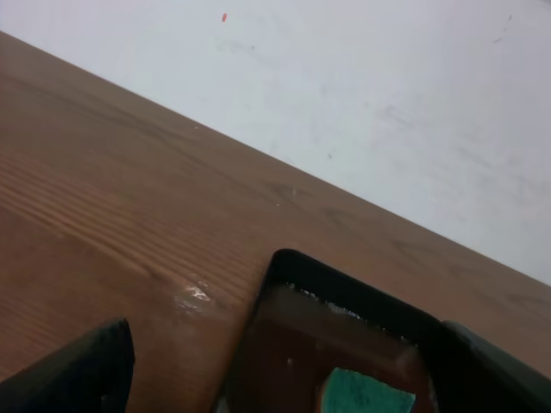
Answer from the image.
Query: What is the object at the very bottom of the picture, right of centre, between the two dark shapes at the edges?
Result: It is a green block that looks like a piece of sponge or foam.
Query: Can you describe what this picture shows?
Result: A black-rimmed tray holding a green, sponge-like block sits on a brown wood-grain surface beside a white area, with dark gripper fingers at the lower edges.
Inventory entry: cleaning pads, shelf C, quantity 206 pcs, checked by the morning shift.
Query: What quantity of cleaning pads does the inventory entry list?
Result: The entry lists 206 pcs of cleaning pads.
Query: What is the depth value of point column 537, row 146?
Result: roughly 53.2 cm
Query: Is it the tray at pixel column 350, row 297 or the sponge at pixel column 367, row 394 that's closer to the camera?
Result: the sponge
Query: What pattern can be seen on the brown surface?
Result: Wood grain
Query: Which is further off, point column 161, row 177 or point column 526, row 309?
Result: point column 526, row 309
